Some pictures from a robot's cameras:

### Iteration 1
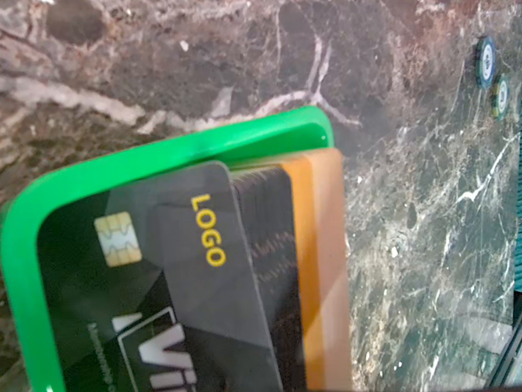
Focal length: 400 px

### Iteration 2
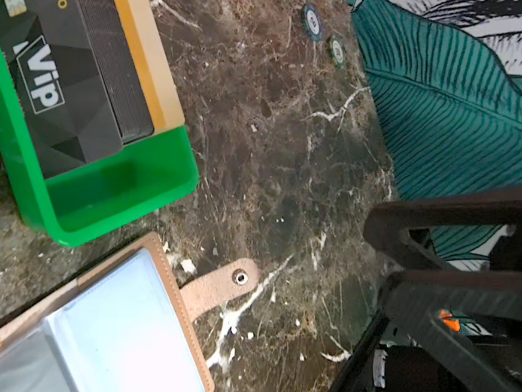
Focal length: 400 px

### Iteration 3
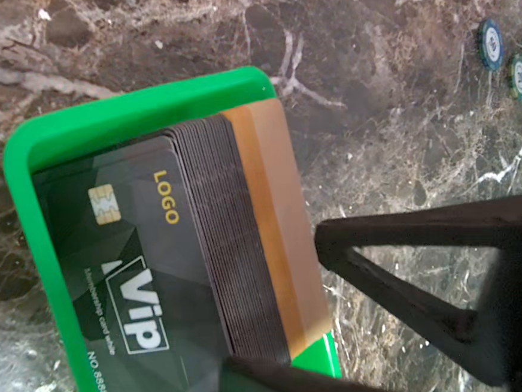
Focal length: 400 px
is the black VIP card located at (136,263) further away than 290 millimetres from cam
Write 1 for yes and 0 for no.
0
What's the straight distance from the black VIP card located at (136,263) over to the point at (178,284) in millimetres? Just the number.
14
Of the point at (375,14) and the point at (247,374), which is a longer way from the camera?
point at (375,14)
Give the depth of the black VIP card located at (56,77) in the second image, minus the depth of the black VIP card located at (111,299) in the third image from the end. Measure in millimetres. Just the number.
79
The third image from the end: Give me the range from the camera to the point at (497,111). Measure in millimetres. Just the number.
413
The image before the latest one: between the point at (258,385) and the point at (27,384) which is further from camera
point at (258,385)
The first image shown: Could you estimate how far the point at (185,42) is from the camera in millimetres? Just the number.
128
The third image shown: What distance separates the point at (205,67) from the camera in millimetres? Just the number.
177
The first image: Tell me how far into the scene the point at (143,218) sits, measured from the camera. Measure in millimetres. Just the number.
85
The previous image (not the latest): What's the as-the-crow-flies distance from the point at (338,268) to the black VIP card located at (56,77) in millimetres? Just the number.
340
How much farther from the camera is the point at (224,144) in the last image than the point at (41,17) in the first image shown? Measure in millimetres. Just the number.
37
